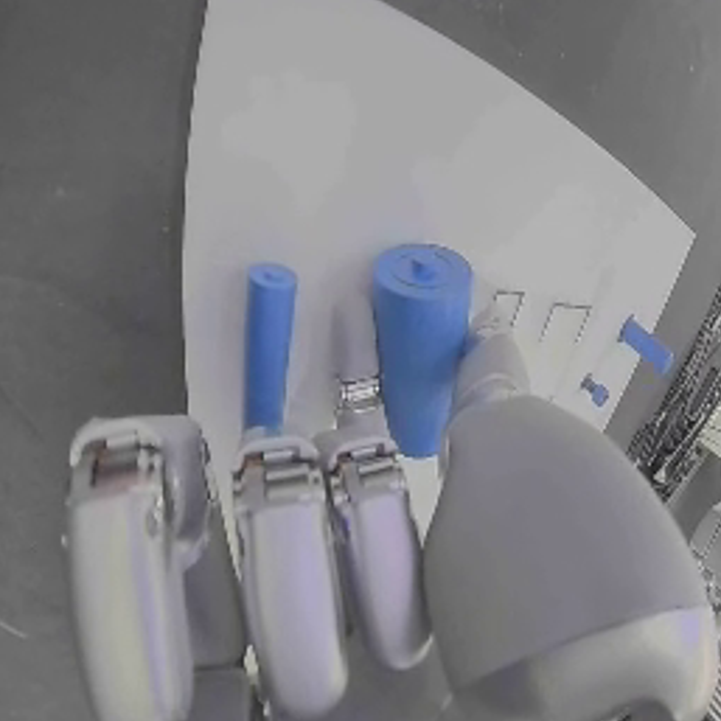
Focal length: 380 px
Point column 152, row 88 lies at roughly 3.3 in from the camera.
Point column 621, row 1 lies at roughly 4.6 in from the camera.
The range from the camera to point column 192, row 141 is 3.6 in.
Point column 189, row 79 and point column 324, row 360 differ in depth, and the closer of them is point column 189, row 79.
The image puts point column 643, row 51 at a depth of 5.3 in.
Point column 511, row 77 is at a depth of 4.7 in.
